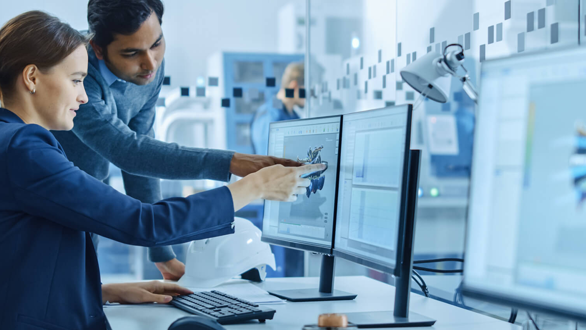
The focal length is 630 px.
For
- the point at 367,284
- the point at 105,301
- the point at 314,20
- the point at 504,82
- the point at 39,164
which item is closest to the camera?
the point at 504,82

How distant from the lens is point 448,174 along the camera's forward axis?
2.12 m

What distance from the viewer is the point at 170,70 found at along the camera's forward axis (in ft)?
10.0

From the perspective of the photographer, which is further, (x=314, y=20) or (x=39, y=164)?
(x=314, y=20)

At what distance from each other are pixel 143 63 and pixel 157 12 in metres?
0.20

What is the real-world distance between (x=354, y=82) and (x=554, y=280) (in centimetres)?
201

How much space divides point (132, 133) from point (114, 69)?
27cm

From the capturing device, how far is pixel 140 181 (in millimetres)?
2201

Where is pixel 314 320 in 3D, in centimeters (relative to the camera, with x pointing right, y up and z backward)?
(5, -32, -132)

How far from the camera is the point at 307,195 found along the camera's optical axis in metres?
1.59

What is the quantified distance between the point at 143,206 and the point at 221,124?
187 cm

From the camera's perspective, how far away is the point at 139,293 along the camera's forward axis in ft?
4.94

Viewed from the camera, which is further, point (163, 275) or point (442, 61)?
point (163, 275)

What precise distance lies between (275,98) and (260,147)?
0.84 ft

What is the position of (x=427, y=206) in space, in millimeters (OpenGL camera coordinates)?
(457, -139, -2127)

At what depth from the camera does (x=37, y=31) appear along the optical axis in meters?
1.31

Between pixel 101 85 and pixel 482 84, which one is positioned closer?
pixel 482 84

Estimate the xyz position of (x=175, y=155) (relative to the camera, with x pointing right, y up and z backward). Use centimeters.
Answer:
(-31, 3, -167)

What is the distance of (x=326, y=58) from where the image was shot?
3.00 metres

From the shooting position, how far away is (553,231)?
0.77 m

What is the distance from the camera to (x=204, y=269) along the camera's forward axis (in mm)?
1761

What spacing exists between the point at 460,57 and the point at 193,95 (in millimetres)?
1926

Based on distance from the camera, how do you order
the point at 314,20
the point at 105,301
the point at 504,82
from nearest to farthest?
the point at 504,82 → the point at 105,301 → the point at 314,20
